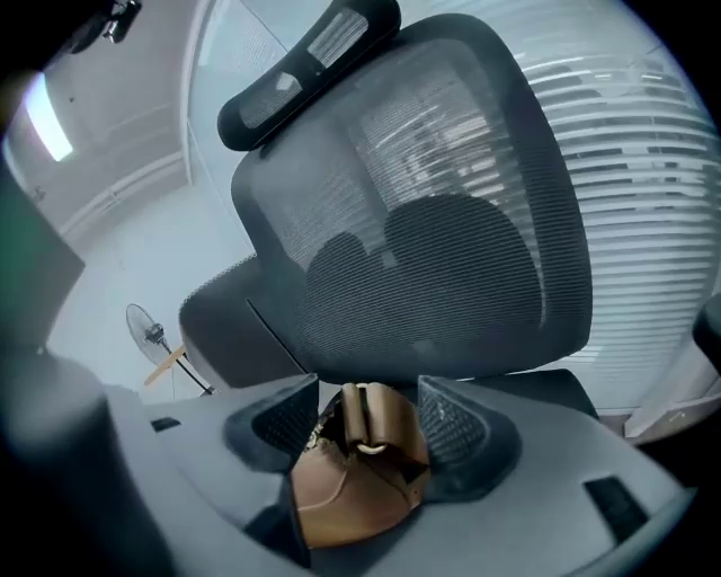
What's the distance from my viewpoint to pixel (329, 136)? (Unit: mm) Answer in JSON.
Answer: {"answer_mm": 184}
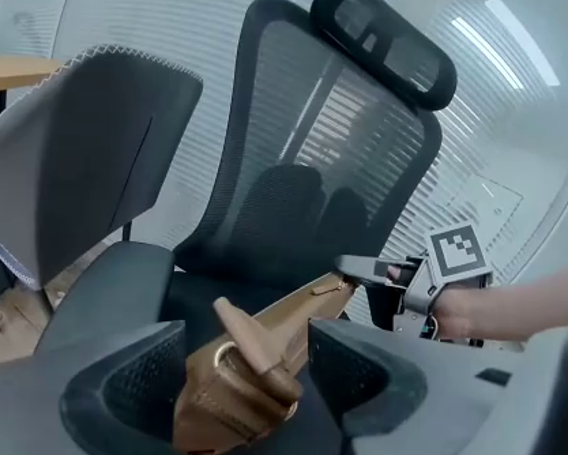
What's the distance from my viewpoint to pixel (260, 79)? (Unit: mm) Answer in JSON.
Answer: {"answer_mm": 298}
